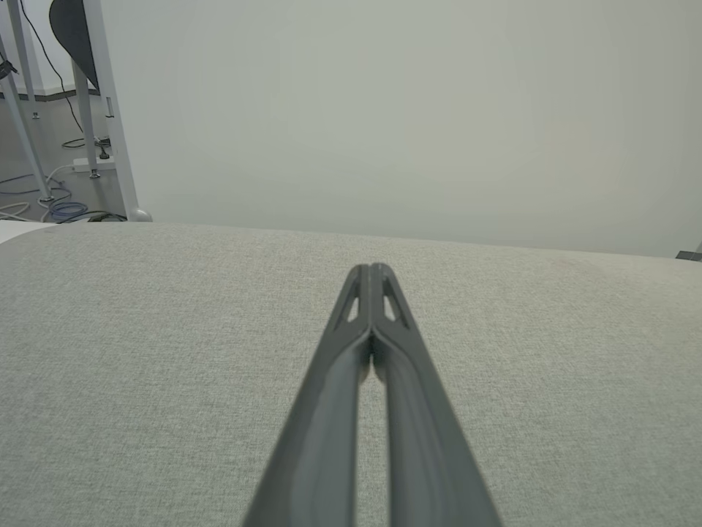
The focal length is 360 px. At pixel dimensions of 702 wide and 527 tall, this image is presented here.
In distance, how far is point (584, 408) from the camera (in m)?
0.266

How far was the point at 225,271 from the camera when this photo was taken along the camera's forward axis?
0.371 meters

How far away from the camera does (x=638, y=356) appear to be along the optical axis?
320mm

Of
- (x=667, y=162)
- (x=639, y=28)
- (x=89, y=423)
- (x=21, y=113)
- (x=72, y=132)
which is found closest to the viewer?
(x=89, y=423)

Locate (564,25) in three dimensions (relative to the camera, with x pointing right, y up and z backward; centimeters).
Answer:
(33.2, 37.0, -52.2)

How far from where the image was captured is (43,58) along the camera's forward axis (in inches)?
86.75

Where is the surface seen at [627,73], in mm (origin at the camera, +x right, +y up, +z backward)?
(458, 314, -555)

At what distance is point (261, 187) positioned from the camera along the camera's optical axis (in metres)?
0.694

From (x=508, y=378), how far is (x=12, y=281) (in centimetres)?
46.2

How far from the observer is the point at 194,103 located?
0.611 meters

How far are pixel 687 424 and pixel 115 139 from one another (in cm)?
87.3

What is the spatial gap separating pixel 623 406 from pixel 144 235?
0.512 metres

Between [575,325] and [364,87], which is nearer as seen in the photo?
[575,325]

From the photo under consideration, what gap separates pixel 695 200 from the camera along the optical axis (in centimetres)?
67.1

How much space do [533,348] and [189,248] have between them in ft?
1.212

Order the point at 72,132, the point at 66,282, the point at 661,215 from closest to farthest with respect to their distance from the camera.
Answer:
the point at 66,282
the point at 661,215
the point at 72,132

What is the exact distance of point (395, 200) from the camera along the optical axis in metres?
0.697

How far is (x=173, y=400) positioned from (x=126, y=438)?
0.109ft

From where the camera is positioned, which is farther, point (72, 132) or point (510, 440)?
point (72, 132)

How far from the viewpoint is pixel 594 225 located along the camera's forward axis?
0.711 meters

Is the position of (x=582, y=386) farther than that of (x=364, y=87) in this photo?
No

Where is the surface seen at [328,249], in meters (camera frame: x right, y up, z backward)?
(-0.027, 0.018, -0.437)

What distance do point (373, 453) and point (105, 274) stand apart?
30.6 cm
